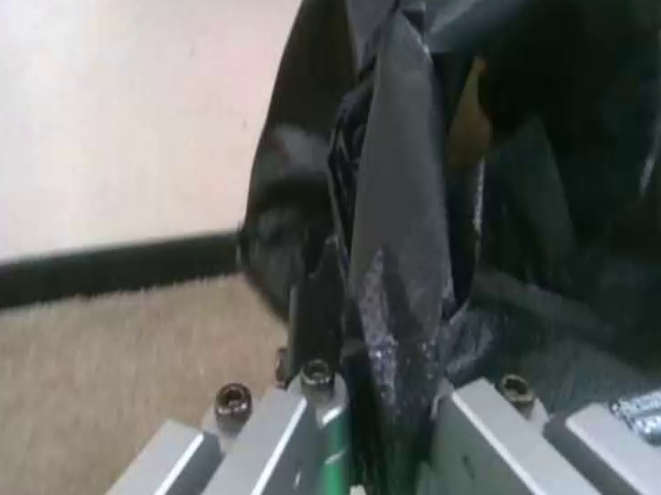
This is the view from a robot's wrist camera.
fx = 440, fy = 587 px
What's the distance to the surface at (175, 87) from the camera position (mm)? No need to be exact. Number only.
453
What's the distance to the surface at (70, 216) from the camera position (mm)? No need to be exact. Number only.
488
What's the distance to the surface at (153, 145) from the camera position (mm)? No need to be exact. Number only.
477
What's the distance to the surface at (59, 182) from the camera position (mm)? No need to be exact. Number only.
463
